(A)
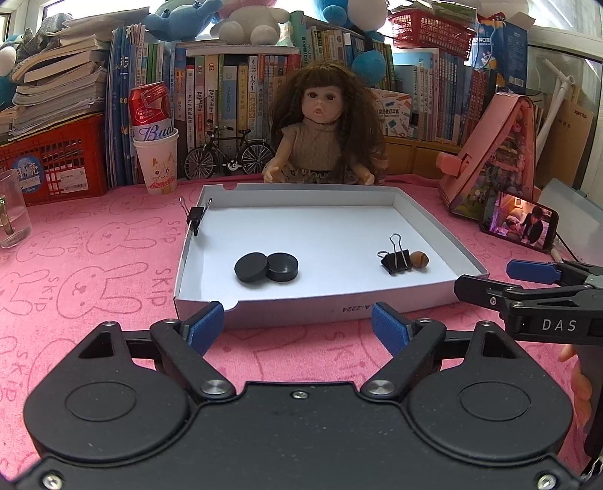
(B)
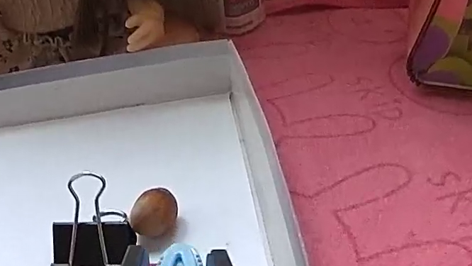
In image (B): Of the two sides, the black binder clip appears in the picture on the left.
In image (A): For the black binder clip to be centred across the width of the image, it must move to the left.
